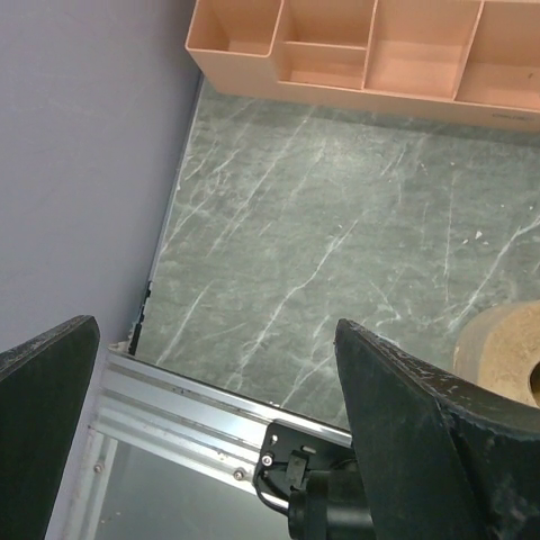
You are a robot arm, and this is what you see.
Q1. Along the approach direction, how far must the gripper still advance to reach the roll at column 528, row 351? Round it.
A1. 3 in

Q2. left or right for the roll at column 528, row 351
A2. right

